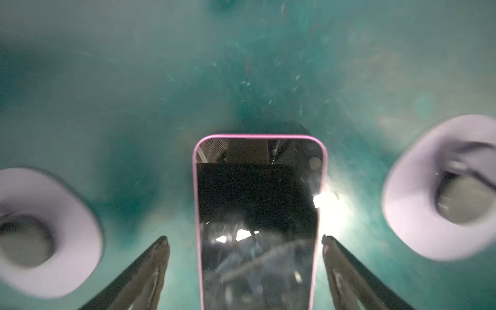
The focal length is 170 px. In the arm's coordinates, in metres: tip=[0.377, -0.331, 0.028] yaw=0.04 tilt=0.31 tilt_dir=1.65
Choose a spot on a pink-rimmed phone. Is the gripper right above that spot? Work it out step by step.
Pink-rimmed phone: pixel (257, 228)
Going straight down, the gripper lands at: (243, 234)
Offset right in the picture ≈ 0.009 m
Offset up in the picture ≈ 0.005 m
Picture right, in the arm's axes = (cos(yaw), sin(yaw)) = (cos(0.04), sin(0.04)) = (0.999, 0.040)
Picture up, in the arm's axes = (-sin(yaw), cos(yaw)) = (-0.040, 0.999)
Move = offset right × picture right + offset up × picture up = 0.009 × (0.999, 0.040) + 0.005 × (-0.040, 0.999) = (0.009, 0.005) m
Goal = tip + move = (0.377, -0.331) + (0.009, 0.005) = (0.386, -0.326) m
Distance to move = √(0.009² + 0.005²) = 0.010 m
Lined up (within 0.02 m)? 0.010 < 0.02, so yes
